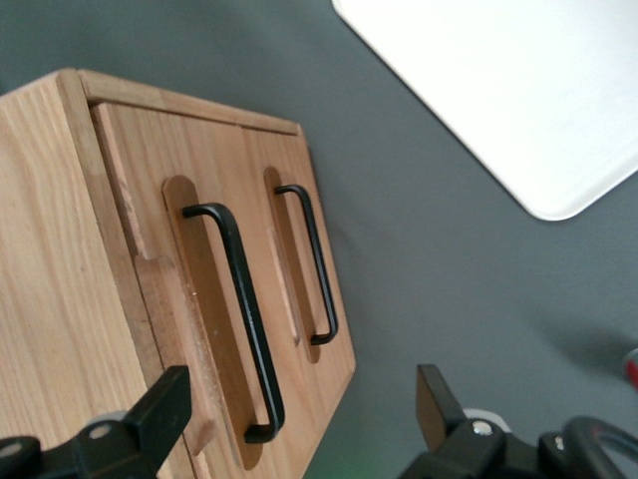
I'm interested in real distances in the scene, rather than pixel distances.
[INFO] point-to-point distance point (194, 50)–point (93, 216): 42.3 centimetres
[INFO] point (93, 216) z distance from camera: 19.8 centimetres
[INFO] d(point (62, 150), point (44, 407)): 16.6 centimetres
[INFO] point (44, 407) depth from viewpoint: 24.2 centimetres
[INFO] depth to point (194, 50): 53.2 centimetres
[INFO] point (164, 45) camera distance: 54.5 centimetres
